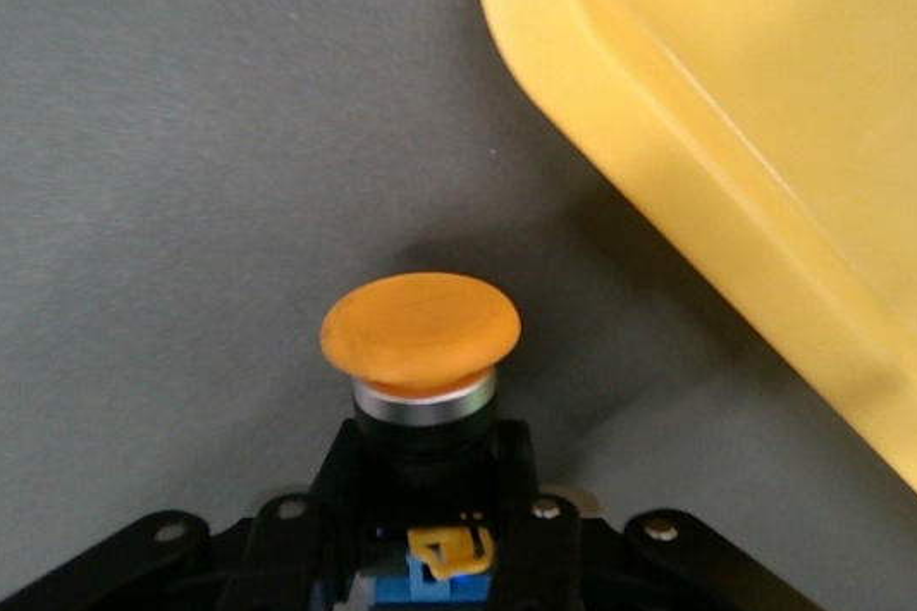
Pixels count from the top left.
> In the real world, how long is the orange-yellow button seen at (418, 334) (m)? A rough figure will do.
Approx. 0.04 m.
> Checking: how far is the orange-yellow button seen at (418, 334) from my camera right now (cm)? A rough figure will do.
Approx. 13 cm.
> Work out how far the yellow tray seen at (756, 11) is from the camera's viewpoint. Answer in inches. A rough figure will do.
Approx. 5 in.
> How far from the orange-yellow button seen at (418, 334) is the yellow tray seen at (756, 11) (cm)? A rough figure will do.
Approx. 9 cm.
